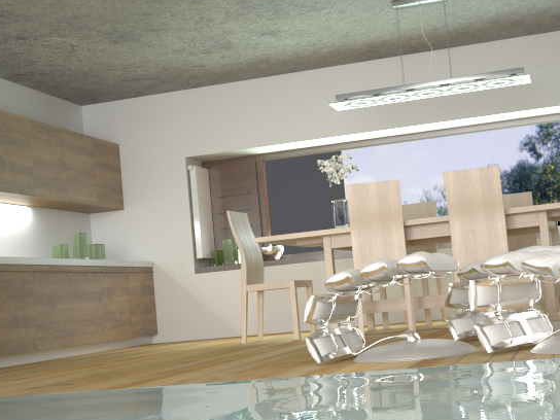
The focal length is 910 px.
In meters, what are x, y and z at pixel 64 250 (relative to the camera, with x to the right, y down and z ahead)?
(-1.86, 0.36, 8.04)

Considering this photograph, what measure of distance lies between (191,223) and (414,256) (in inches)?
217

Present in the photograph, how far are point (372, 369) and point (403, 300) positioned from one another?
130 inches

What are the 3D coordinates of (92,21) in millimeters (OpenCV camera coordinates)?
(-1363, -1374, 6808)

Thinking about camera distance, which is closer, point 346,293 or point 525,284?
point 525,284

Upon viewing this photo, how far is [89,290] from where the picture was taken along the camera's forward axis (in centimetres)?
787

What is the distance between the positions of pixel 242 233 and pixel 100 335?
5.83 ft

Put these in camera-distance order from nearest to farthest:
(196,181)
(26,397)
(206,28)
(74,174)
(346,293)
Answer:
(26,397)
(346,293)
(206,28)
(74,174)
(196,181)

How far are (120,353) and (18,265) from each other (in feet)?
3.41

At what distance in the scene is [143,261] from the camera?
887cm

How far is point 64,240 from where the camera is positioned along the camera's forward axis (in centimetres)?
881

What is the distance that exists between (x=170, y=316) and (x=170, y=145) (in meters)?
1.68

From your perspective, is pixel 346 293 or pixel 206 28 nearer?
pixel 346 293

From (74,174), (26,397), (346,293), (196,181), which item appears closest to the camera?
(26,397)

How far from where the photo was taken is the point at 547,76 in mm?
8004

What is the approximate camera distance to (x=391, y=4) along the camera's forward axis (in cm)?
693

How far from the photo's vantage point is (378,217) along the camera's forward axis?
602 cm

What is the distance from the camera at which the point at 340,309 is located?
404 centimetres

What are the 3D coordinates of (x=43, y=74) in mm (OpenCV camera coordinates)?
(-2051, -1175, 8148)

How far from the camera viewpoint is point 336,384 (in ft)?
9.59

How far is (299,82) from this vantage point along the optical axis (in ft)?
28.6

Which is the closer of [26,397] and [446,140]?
[26,397]

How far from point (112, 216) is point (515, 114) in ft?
13.3
